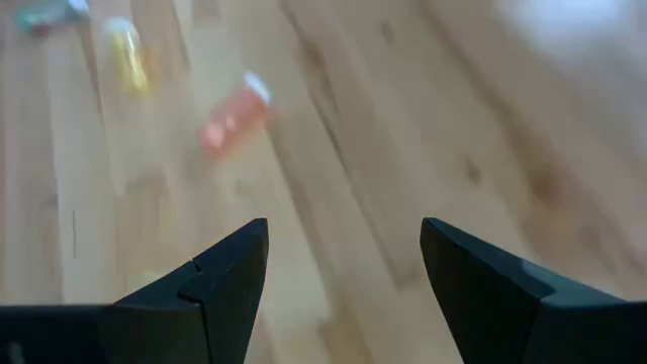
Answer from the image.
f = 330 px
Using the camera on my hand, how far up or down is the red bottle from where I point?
up 0.008 m
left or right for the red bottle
left
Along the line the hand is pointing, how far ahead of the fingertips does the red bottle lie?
0.160 m
